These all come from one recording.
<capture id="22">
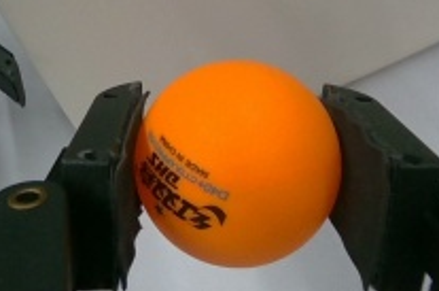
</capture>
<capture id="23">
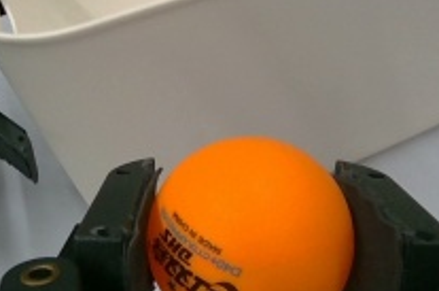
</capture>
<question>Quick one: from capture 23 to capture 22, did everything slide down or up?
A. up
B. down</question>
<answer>A. up</answer>
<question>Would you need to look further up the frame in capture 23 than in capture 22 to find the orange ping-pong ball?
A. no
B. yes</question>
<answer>A. no</answer>
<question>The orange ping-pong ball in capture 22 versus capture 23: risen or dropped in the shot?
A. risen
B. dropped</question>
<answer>A. risen</answer>
